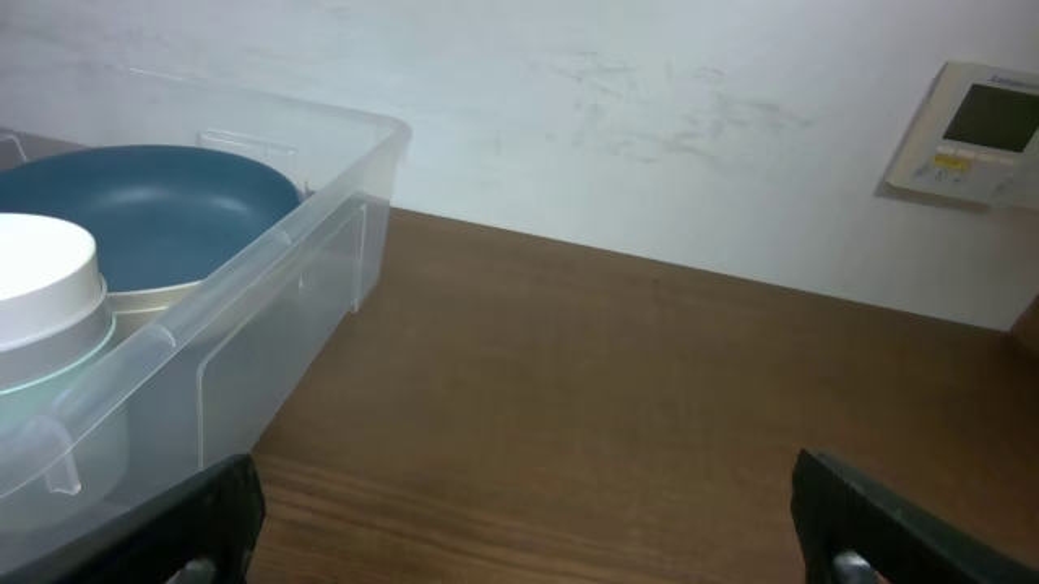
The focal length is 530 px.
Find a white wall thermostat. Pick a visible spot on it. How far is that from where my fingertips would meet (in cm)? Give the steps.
Where the fingertips would meet: pixel (513, 483), depth ≈ 9.5 cm
White wall thermostat: pixel (968, 146), depth ≈ 53.2 cm
Forward = object depth - fingertip depth = 53.2 - 9.5 = 43.7 cm
Right of the fingertips ≈ 46.2 cm
Down from the fingertips ≈ -18.1 cm
Straight-line distance = sqrt(forward^2 + right^2 + down^2) = sqrt(43.7^2 + 46.2^2 + (-18.1)^2) = 66.1 cm
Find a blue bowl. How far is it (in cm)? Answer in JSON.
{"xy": [174, 203], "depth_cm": 42.9}
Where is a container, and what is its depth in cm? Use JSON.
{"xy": [189, 388], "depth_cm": 20.4}
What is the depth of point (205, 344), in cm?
20.7
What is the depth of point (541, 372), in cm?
40.3
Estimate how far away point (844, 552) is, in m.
0.080
